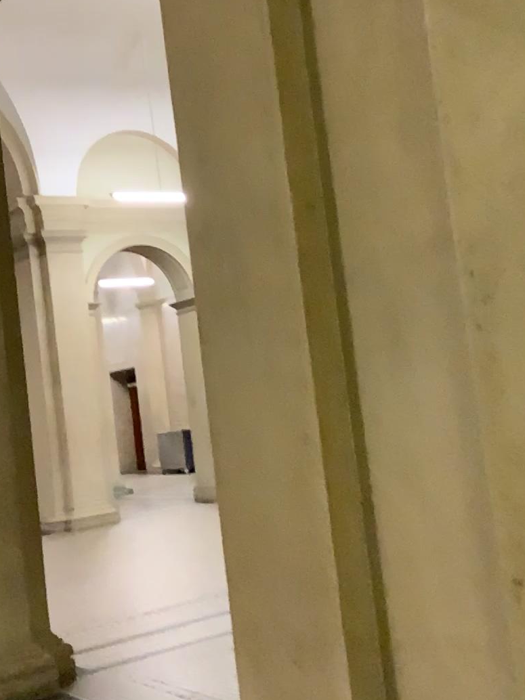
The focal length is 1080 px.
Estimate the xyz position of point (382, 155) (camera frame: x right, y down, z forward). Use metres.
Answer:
(0.29, -0.47, 2.57)

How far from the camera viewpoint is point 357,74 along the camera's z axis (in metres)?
2.63

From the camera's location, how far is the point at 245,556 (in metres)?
3.00

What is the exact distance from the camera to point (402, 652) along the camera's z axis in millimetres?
2646

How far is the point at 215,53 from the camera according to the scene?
2.94m

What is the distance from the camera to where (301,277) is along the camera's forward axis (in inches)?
108

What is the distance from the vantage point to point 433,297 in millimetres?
2410

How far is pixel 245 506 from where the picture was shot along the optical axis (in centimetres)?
297

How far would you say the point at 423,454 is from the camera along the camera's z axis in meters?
2.51

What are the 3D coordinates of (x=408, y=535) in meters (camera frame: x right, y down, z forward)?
(0.35, 0.44, 2.59)

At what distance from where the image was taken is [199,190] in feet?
9.95
